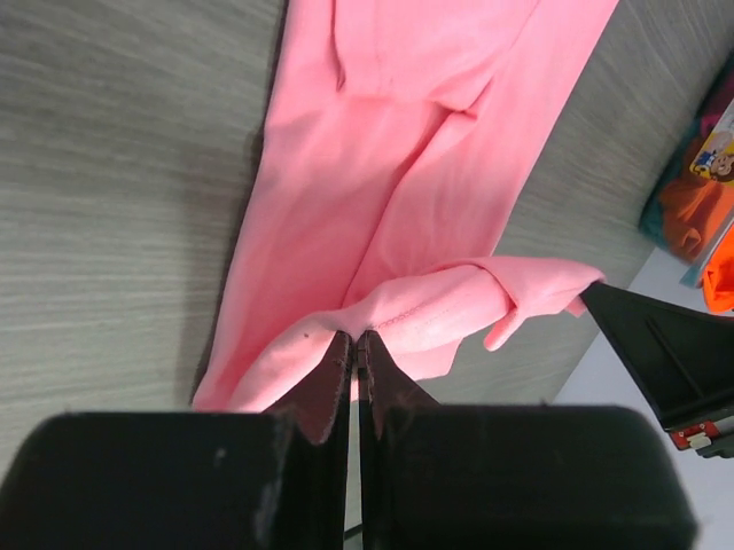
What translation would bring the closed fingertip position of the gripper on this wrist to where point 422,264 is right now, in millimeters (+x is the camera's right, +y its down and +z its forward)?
(35, -26, 117)

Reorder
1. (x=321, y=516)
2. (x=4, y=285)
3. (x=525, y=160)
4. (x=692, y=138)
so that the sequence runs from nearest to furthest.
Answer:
(x=321, y=516), (x=4, y=285), (x=525, y=160), (x=692, y=138)

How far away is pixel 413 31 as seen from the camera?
7.06 inches

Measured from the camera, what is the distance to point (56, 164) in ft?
0.459

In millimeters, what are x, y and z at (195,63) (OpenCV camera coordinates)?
(-58, -72, 150)

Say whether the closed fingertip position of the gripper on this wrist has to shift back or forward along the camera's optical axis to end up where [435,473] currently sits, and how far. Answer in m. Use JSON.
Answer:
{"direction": "back", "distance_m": 0.116}

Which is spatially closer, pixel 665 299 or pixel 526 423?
pixel 526 423

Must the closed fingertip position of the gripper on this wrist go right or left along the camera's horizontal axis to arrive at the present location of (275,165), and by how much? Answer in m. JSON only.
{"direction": "left", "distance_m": 0.035}

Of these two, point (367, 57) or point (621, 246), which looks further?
point (621, 246)

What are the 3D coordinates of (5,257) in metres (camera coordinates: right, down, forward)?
(-0.118, -0.007, 0.144)

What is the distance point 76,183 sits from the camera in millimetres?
146

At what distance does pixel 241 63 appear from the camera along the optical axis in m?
0.159

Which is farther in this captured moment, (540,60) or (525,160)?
(525,160)

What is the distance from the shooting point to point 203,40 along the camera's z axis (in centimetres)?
14.7

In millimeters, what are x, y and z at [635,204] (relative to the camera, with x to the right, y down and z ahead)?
(294, -80, 490)

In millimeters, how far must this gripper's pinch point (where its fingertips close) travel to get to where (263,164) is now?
83

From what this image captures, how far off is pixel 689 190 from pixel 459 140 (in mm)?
371

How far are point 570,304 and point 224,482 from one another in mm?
270

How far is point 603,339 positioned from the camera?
0.715m

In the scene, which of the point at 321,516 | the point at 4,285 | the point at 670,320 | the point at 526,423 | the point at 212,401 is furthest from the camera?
the point at 670,320

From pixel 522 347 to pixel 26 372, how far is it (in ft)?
1.474

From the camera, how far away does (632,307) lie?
25.6cm

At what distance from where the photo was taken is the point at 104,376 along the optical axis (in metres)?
0.190

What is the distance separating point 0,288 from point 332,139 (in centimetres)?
13.2

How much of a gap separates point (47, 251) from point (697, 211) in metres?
0.551

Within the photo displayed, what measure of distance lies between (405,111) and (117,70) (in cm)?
11.9

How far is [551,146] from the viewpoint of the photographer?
31.7 centimetres
